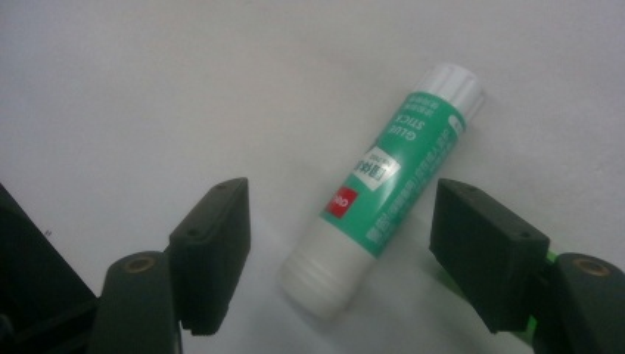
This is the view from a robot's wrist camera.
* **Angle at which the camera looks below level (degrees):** 73°
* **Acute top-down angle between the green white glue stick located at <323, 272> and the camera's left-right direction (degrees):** 53°
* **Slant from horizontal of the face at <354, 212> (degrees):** 5°
